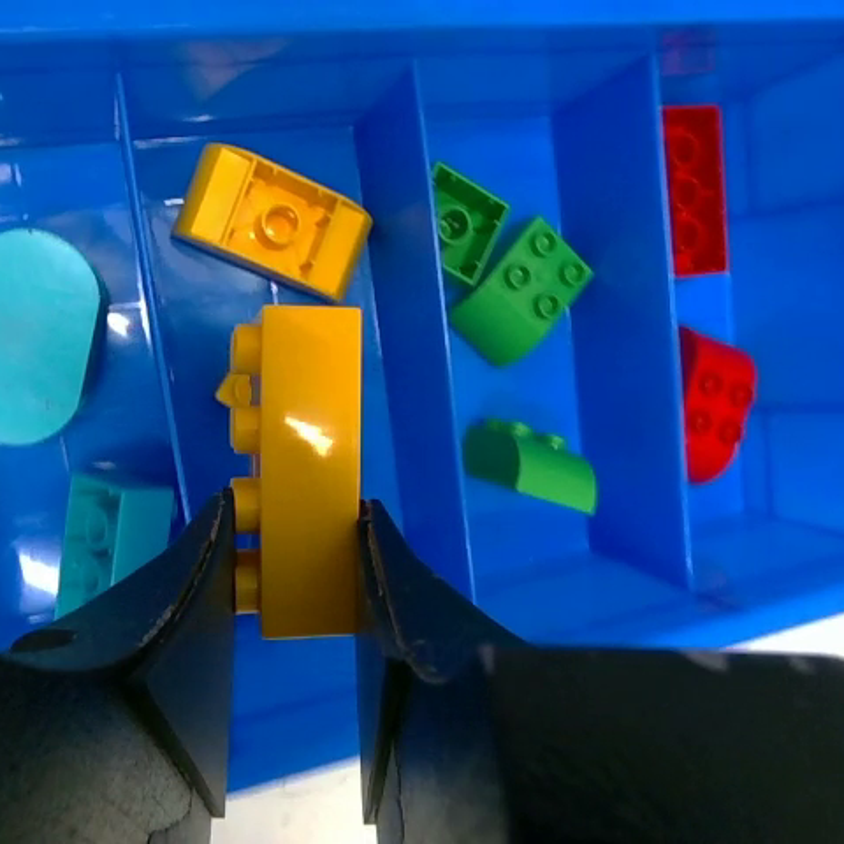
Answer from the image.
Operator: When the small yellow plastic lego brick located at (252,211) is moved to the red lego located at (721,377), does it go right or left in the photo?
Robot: right
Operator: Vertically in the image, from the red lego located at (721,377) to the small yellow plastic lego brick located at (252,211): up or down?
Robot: up
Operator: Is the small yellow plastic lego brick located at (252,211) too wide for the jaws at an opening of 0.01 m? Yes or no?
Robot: yes
